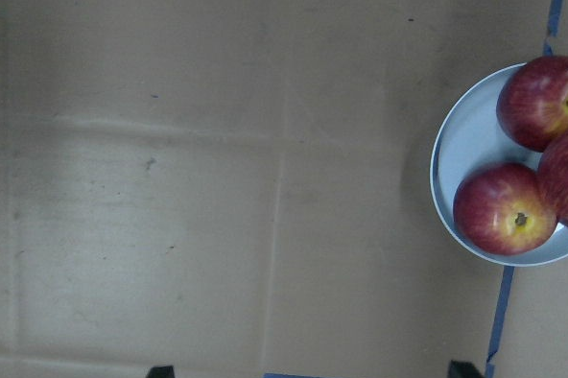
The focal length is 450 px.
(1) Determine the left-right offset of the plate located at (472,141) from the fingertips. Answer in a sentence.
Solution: For the fingers to line up with the plate located at (472,141), the hand should shift 6.5 in to the right.
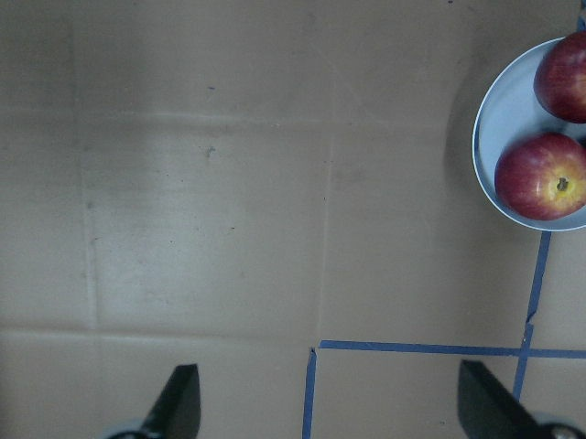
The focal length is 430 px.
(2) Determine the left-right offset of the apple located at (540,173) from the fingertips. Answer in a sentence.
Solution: For the fingers to line up with the apple located at (540,173), the hand should shift 7.7 in to the right.
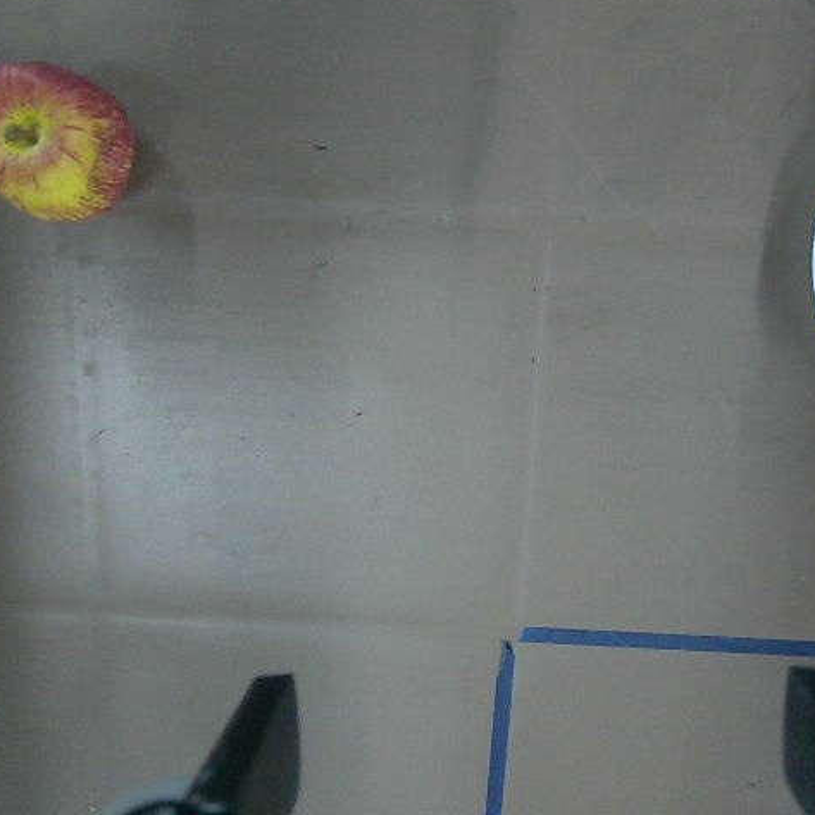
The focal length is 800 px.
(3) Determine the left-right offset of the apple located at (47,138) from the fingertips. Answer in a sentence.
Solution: For the fingers to line up with the apple located at (47,138), the hand should shift 8.0 in to the left.
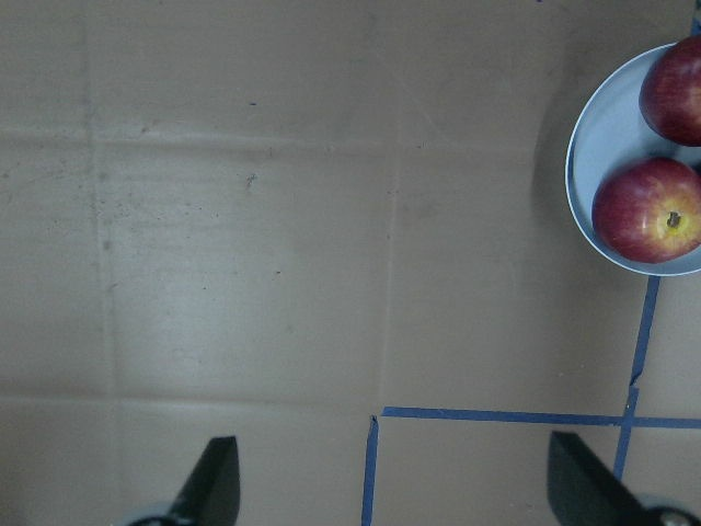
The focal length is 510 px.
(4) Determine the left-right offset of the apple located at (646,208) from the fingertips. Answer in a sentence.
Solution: For the fingers to line up with the apple located at (646,208), the hand should shift 7.6 in to the right.
